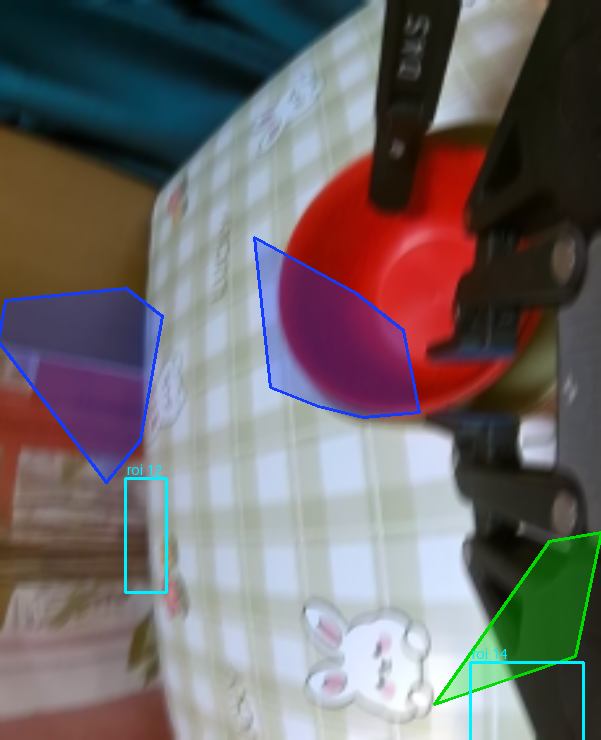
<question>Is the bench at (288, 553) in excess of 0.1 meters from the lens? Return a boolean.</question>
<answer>true</answer>
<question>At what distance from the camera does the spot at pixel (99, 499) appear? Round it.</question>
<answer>0.44 meters</answer>
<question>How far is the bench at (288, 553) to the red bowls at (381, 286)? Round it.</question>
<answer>0.18 meters</answer>
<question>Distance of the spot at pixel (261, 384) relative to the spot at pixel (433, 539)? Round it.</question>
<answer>0.17 meters</answer>
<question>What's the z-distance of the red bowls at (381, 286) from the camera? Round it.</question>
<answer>0.21 meters</answer>
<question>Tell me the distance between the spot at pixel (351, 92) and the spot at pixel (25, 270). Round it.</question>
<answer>0.41 meters</answer>
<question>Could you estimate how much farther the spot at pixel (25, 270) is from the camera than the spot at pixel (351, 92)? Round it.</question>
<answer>0.12 meters</answer>
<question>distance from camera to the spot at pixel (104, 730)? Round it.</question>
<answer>0.32 meters</answer>
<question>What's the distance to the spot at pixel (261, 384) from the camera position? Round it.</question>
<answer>0.32 meters</answer>
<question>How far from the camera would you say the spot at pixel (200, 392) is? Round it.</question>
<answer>0.38 meters</answer>
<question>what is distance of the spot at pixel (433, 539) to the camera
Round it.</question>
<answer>0.21 meters</answer>
